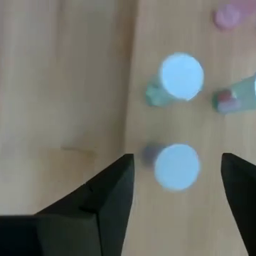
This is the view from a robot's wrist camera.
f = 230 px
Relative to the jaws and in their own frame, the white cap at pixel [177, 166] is 0.2 centimetres left, 1.1 centimetres down and 1.9 centimetres forward.
